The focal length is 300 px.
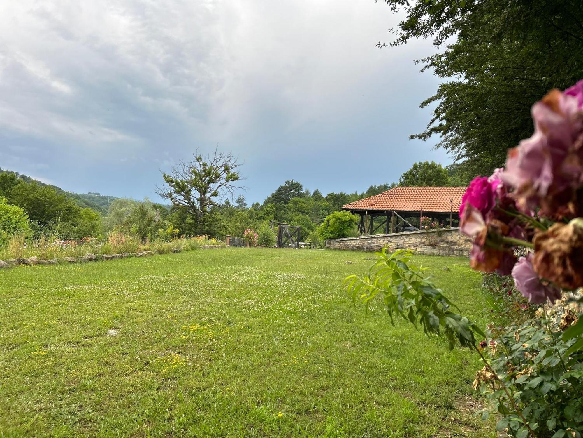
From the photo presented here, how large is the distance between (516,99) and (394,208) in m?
13.2

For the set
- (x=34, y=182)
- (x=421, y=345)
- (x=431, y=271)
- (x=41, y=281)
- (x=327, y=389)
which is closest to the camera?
(x=327, y=389)

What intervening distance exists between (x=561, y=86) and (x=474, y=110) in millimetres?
1484

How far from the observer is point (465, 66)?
5.51 meters

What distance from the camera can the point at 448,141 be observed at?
31.5 feet

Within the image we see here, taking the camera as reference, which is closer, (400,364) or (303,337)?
(400,364)

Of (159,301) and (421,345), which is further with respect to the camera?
(159,301)

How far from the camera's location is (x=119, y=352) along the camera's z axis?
335cm

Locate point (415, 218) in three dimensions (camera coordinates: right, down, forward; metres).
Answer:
(8.67, -0.03, 20.92)

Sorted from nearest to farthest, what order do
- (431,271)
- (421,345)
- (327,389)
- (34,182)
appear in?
(327,389) < (421,345) < (431,271) < (34,182)

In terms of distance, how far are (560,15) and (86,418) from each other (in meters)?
6.43

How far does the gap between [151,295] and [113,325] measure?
1574mm

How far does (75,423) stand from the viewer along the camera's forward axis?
2271 millimetres

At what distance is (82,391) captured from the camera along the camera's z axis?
2.64 m

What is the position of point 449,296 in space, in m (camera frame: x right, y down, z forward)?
(3.03, 1.48, 5.73)

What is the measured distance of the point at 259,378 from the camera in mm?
2928

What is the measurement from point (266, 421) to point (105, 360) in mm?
1955

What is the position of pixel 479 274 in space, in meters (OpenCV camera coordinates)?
(4.99, 1.46, 7.97)

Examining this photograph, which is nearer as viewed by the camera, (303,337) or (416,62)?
(303,337)

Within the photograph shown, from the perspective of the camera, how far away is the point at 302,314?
4.77 meters

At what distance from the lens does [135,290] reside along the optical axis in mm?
6027

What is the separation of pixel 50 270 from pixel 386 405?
858cm

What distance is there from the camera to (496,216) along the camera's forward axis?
57 centimetres
